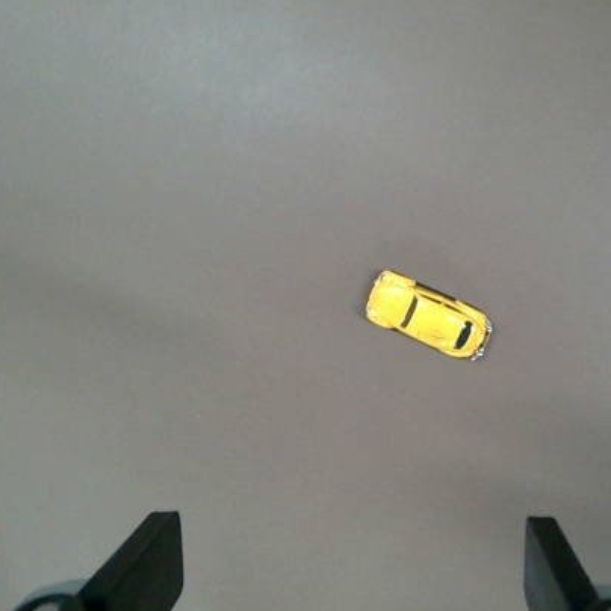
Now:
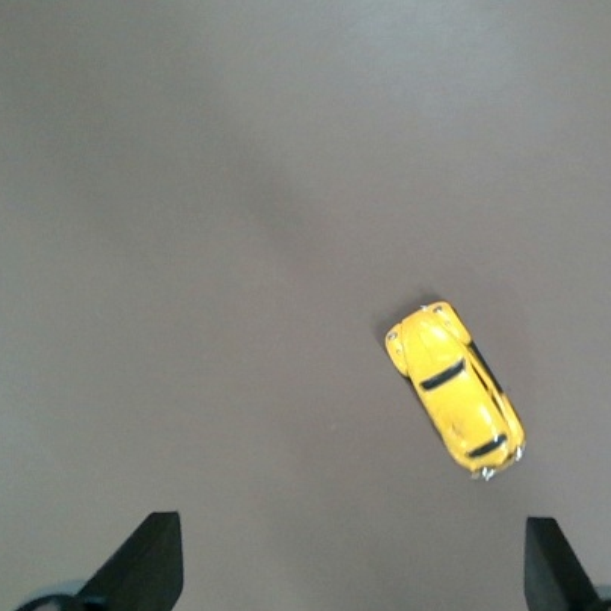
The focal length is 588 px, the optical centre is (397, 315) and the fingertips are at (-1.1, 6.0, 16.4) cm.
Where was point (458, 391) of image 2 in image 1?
[423, 315]
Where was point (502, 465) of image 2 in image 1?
[484, 342]
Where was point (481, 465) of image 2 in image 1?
[472, 350]
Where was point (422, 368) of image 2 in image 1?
[396, 316]
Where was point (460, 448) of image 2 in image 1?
[447, 346]
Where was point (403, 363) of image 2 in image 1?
[384, 322]
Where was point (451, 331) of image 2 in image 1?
[400, 285]
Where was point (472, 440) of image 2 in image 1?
[451, 337]
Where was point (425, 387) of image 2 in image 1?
[404, 326]
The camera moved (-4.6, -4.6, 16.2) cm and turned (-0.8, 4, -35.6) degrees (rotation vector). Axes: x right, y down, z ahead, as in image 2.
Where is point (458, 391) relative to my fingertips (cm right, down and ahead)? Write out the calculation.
Same point in image 1: (423, 315)
Lens distortion: small
Without the rotation = (423, 315) rotated by (0.8, -4, 35.6) degrees = (382, 310)
Disparity in y = 310 − 391 = -81 px
Pixels from centre = 310 − 315 = -5 px
Depth = (focal length × move down − pixels from centre × move ahead) ÷ disparity = (588 × (-4.6) − (-5) × 16.2) ÷ (-81) = (-2704.8 − (-81)) ÷ (-81) = -2623.8 ÷ (-81) = 32.4 cm
Right of the camera = (x − centre x) × depth ÷ focal length = (458 − 397) × 32.4 ÷ 588 = 3.4 cm
Down from the camera = (y − centre y) × depth ÷ focal length = (391 − 315) × 32.4 ÷ 588 = 4.2 cm
From the fingertips = (right, down, depth) − fingertips = (3.4, 4.2, 32.4) − (-1.1, 6.0, 16.4) = (4.5, -1.8, 16.0) cm
Would the fingertips close on that exact spot? no
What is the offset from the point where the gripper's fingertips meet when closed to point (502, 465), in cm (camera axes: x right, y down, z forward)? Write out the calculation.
Same point in image 1: (484, 342)
Lens distortion: small
Without the rotation = (484, 342) rotated by (0.8, -4, 35.6) degrees = (416, 367)
Disparity in y = 367 − 465 = -98 px
Pixels from centre = 367 − 315 = 52 px
Depth = (focal length × move down − pixels from centre × move ahead) ÷ disparity = (588 × (-4.6) − 52 × 16.2) ÷ (-98) = (-2704.8 − 842.4) ÷ (-98) = -3547.2 ÷ (-98) = 36.2 cm
Right of the camera = (x − centre x) × depth ÷ focal length = (502 − 397) × 36.2 ÷ 588 = 6.5 cm
Down from the camera = (y − centre y) × depth ÷ focal length = (465 − 315) × 36.2 ÷ 588 = 9.2 cm
From the fingertips = (right, down, depth) − fingertips = (6.5, 9.2, 36.2) − (-1.1, 6.0, 16.4) = (7.6, 3.2, 19.8) cm
Would the fingertips close on that exact spot? no
